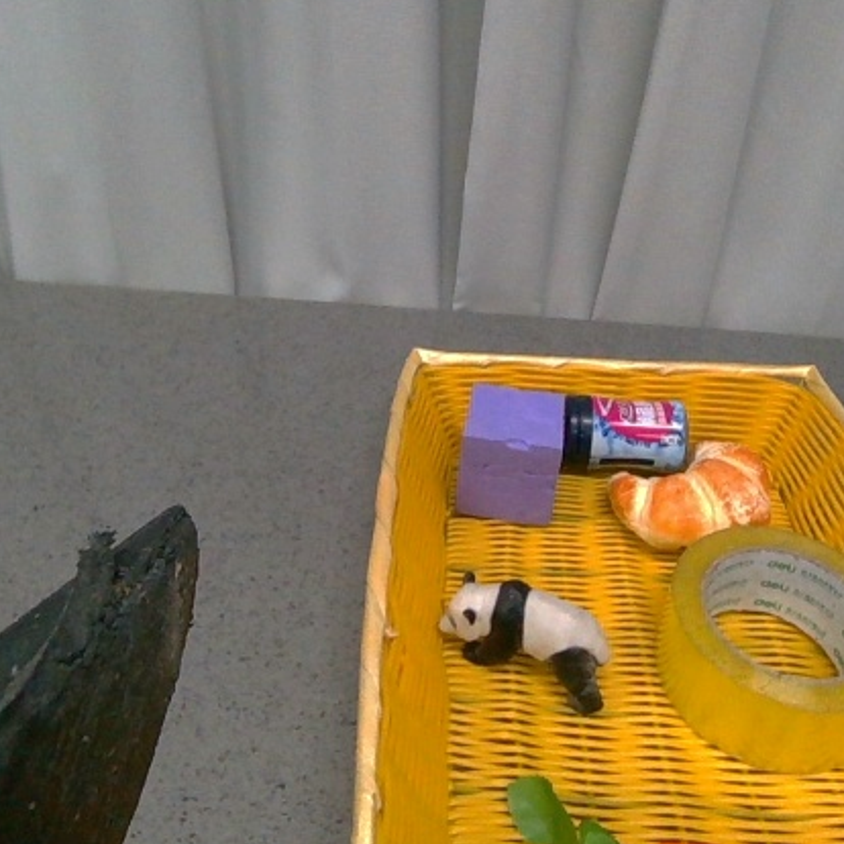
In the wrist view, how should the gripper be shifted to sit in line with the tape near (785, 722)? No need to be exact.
Move 5 inches to the right and 9 inches down.
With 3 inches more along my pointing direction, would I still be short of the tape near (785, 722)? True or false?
true
